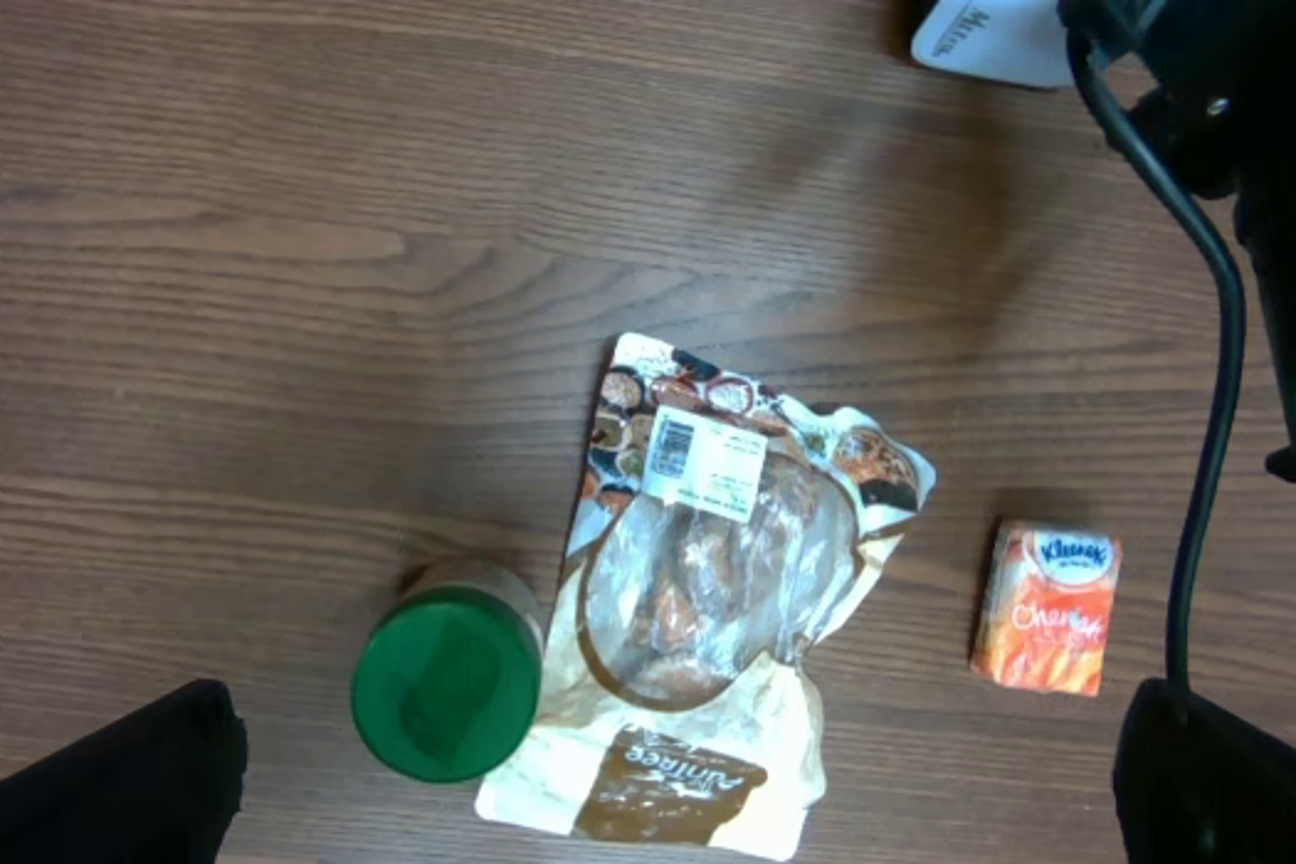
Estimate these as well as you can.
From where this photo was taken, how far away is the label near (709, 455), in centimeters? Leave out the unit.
34.0

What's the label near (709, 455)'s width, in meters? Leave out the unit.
0.048

